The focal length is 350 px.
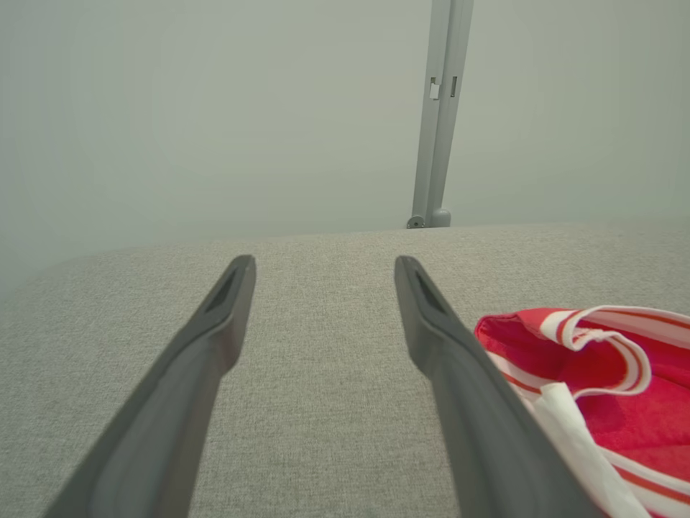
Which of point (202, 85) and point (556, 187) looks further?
point (556, 187)

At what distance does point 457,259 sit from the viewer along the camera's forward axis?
357 mm

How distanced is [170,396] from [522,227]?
44.5cm

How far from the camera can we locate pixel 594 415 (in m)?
0.176

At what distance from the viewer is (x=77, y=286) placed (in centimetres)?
32.5

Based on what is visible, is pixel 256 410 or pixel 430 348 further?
pixel 256 410

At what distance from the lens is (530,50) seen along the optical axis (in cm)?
61.3

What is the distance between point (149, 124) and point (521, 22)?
0.656 metres

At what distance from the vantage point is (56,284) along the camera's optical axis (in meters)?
0.332

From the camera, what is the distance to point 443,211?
0.761 meters

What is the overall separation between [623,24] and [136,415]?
0.865 metres

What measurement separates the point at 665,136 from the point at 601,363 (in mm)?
811

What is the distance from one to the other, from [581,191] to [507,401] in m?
0.863

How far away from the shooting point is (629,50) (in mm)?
629

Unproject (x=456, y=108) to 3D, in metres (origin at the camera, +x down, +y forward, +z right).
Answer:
(-0.276, 0.651, 0.204)

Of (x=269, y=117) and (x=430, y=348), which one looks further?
(x=269, y=117)

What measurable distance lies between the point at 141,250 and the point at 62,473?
25.8 cm

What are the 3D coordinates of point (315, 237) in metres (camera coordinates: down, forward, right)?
(-0.025, 0.404, -0.033)

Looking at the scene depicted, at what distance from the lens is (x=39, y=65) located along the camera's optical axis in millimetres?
504

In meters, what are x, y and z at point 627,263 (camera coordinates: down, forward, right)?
(0.004, 0.350, 0.268)

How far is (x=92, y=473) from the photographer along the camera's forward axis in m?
0.046

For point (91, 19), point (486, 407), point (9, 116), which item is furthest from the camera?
point (9, 116)

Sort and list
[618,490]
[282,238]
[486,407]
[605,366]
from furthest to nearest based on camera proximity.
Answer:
[282,238] > [605,366] > [618,490] > [486,407]
